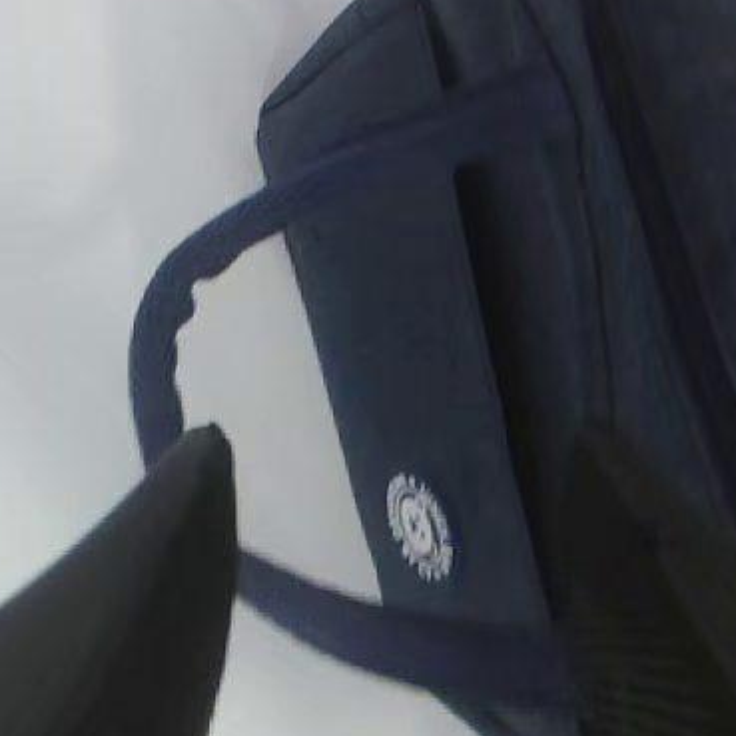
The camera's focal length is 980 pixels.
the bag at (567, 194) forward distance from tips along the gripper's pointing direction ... 10cm
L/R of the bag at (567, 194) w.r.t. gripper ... right
